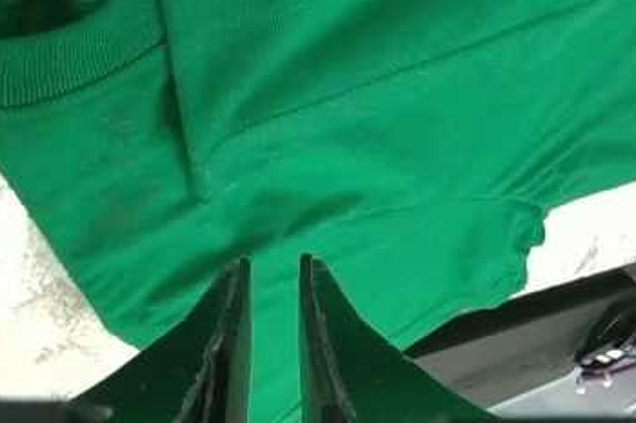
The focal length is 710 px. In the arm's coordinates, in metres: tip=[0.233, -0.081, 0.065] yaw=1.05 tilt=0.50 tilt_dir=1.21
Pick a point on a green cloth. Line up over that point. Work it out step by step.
Green cloth: pixel (351, 2)
Spot straight below the gripper: (177, 126)
Offset right in the picture ≈ 0.051 m
Offset up in the picture ≈ 0.019 m
Picture right, in the arm's axes = (cos(yaw), sin(yaw)) = (cos(1.05), sin(1.05)) = (0.498, 0.867)
Picture up, in the arm's axes = (-sin(yaw), cos(yaw)) = (-0.867, 0.498)
Move = offset right × picture right + offset up × picture up = 0.051 × (0.498, 0.867) + 0.019 × (-0.867, 0.498) = (0.009, 0.054) m
New position = tip + move = (0.233, -0.081) + (0.009, 0.054) = (0.242, -0.027) m
Distance to move = √(0.009² + 0.054²) = 0.055 m
Already lined up (within 0.02 m)? 0.055 ≥ 0.02, so no
